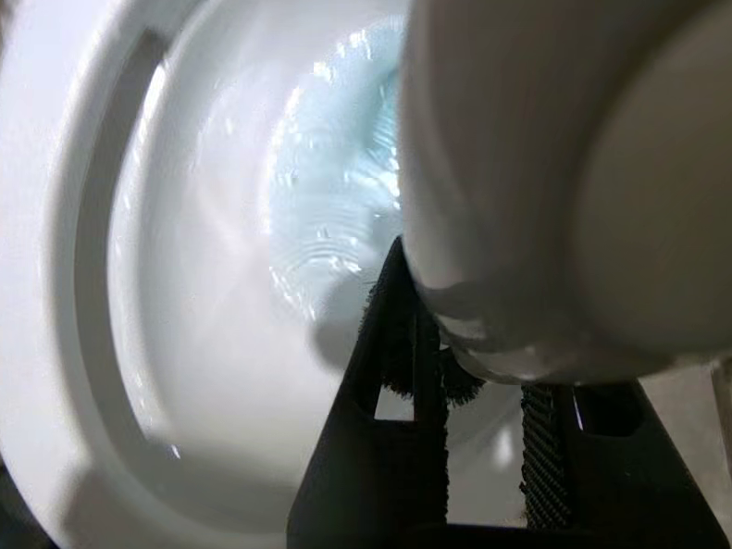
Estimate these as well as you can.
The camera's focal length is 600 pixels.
Measured from the camera, the farther of pixel (x=45, y=316) and pixel (x=147, y=349) is pixel (x=147, y=349).
In this photo, of pixel (x=731, y=468) and pixel (x=72, y=204), the one closer to the camera is pixel (x=72, y=204).
Pixel (x=155, y=131) is at a depth of 37.6cm.
Pixel (x=147, y=192) appears at a camera distance of 38.1cm.
Along the camera's viewing axis, pixel (x=108, y=350) is 36.2cm out.
